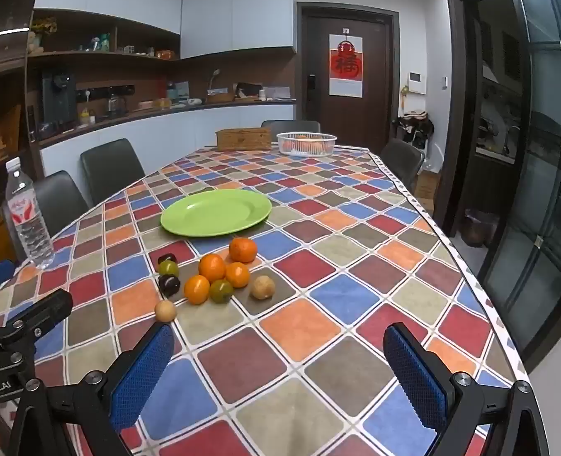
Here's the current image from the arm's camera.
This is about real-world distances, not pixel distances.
<question>how far is it the spot at 183,142 to the spot at 187,86
Use a full sentence.</question>
<answer>In the real scene, the spot at 183,142 and the spot at 187,86 are separated by 0.79 m, point to point.</answer>
<question>How far back from the lens is the spot at 338,194? Use a full sentence.</question>
<answer>The camera is separated from the spot at 338,194 by 0.61 m.</answer>
<question>In this picture, how far from the camera is the spot at 232,168? Use a full sentence.</question>
<answer>The range from the camera to the spot at 232,168 is 0.85 m.</answer>
<question>Depth of the spot at 183,142 from the viewer? Use a full sentence.</question>
<answer>The distance from the camera to the spot at 183,142 is 1.93 m.</answer>
<question>At what distance from the camera does the spot at 208,32 appear? Use a full sentence.</question>
<answer>The distance between the lens and the spot at 208,32 is 1.69 m.</answer>
<question>Compared with the spot at 321,228, is the spot at 187,86 closer to the camera? Reply YES or NO.</question>
<answer>NO</answer>
<question>For the log: distance between the spot at 121,99 and the spot at 208,32? Use a full sentence.</question>
<answer>From the spot at 121,99 to the spot at 208,32 it is 0.96 m.</answer>
<question>I want to know how far the spot at 121,99 is from the camera. Use a full sentence.</question>
<answer>The spot at 121,99 is at a depth of 1.46 m.</answer>
